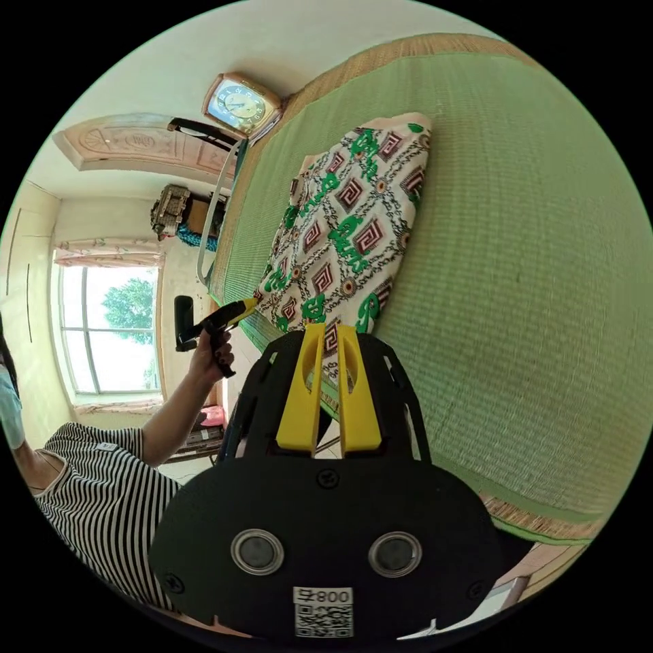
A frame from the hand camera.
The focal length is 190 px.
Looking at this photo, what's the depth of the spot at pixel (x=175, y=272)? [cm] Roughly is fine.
211
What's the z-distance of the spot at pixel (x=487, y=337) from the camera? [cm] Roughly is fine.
12
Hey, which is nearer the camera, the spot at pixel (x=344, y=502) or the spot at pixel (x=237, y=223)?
spot at pixel (x=344, y=502)
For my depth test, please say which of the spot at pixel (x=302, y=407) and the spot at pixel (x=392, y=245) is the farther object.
spot at pixel (x=392, y=245)
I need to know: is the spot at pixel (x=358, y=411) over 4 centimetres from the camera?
Yes.
